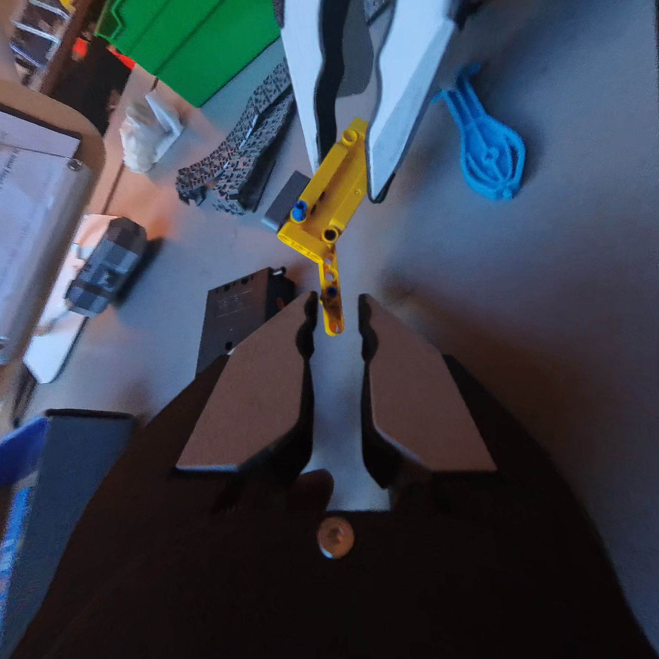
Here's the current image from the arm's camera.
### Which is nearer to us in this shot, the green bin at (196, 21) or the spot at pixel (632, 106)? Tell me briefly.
The spot at pixel (632, 106) is closer to the camera.

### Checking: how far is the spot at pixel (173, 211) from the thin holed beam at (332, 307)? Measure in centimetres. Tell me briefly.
28.4cm

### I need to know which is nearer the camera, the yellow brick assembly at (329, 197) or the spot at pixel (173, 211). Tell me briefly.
Pretty sure it's the yellow brick assembly at (329, 197).

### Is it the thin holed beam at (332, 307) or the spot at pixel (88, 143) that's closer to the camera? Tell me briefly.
Should be the thin holed beam at (332, 307).

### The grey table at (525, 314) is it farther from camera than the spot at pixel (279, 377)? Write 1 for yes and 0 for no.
1

